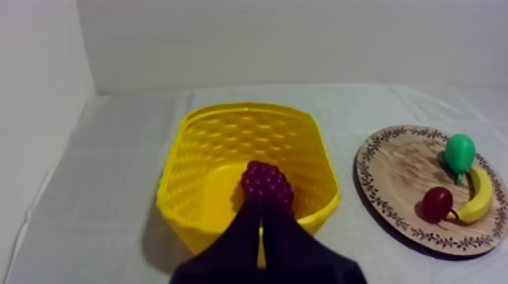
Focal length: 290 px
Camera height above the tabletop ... 0.334 m
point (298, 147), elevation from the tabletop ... 0.056 m
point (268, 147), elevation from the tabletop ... 0.034 m
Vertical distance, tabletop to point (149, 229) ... 0.000 m
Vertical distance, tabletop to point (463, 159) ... 0.042 m
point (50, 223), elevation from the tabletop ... 0.000 m
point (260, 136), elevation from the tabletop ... 0.054 m
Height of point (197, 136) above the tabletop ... 0.073 m
